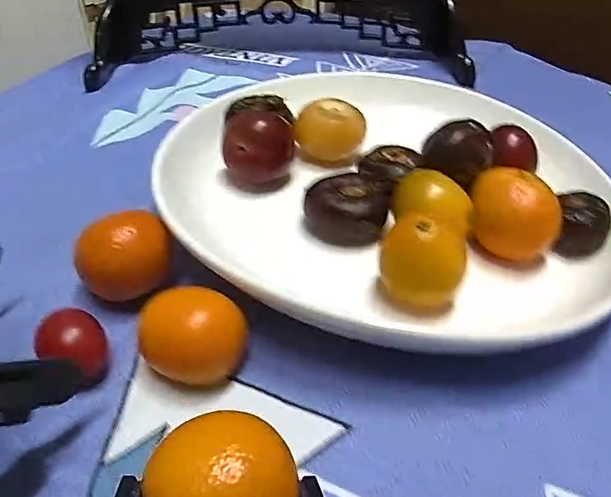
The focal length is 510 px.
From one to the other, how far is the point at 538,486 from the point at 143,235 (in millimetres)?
180

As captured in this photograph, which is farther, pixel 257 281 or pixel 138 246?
pixel 138 246

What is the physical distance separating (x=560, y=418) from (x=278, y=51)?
48.0 centimetres

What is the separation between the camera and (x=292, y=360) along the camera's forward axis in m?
0.192

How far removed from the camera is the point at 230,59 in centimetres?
51.7

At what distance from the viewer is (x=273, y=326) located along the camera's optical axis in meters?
0.206

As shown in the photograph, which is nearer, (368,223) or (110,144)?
(368,223)

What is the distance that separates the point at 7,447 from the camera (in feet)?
0.501

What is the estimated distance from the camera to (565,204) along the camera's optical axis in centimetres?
23.8

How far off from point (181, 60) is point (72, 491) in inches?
18.38

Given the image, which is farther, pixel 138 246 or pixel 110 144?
pixel 110 144

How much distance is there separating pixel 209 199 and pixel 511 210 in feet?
0.490

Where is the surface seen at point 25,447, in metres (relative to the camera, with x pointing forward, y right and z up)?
(0.153, -0.101, -0.069)

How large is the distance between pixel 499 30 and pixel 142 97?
0.954 metres

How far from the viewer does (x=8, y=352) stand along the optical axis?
7.51 inches

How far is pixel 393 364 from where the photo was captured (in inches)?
7.50

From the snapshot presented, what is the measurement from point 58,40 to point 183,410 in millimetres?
1478

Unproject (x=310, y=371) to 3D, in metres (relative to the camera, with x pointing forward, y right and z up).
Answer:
(0.187, 0.002, -0.046)

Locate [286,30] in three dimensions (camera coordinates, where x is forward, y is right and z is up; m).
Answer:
(0.526, -0.012, 0.242)

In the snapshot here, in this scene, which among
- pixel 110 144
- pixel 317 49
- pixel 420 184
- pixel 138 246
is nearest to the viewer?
pixel 138 246

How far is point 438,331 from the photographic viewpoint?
0.159 meters

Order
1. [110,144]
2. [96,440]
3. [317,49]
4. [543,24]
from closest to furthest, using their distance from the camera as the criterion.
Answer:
[96,440] < [110,144] < [317,49] < [543,24]

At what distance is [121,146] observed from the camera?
0.348 m
